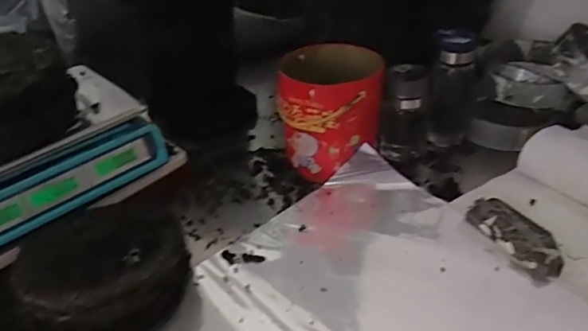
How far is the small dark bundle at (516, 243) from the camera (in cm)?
68.1
